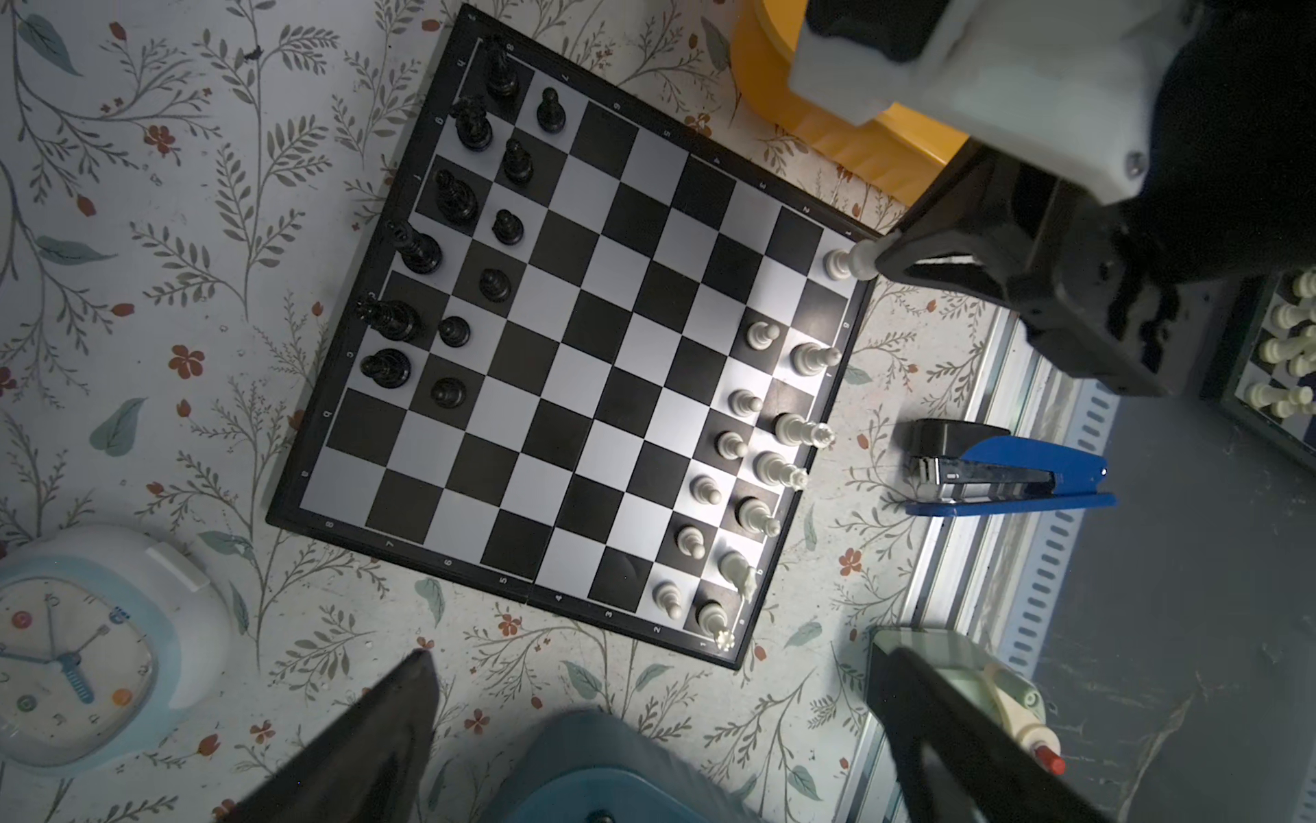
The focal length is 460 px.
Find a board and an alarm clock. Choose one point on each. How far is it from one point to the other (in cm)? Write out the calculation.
Board: at (523, 492), depth ≈ 26.6 cm
Alarm clock: at (116, 632), depth ≈ 22.1 cm
Gap across the image ≈ 19.1 cm
Depth gap = 26.6 - 22.1 = 4.5 cm
Total distance = √(gap across the image² + depth gap²) = √(19.1² + 4.5²) = 19.6 cm
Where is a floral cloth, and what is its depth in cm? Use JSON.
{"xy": [199, 141], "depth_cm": 24.3}
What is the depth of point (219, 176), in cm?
24.6
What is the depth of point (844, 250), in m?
0.291
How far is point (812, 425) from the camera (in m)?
0.264
